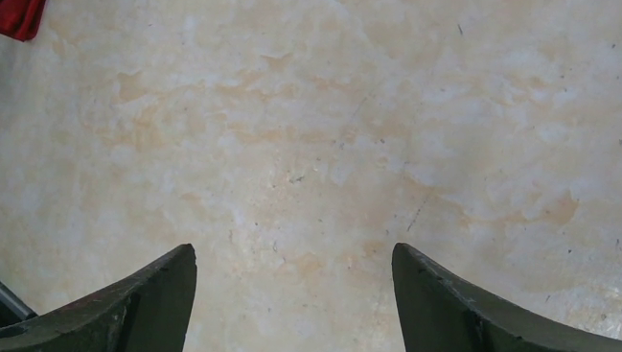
Find the depth of point (x=528, y=161). [cm] Leave out the unit.
24.4

How much farther away does point (x=168, y=111) sit than point (x=148, y=299)? [cm] Leave out the unit.
25.6

Along the viewing direction, how far away is point (x=68, y=140)? [cm] Leave out the unit.
40.0

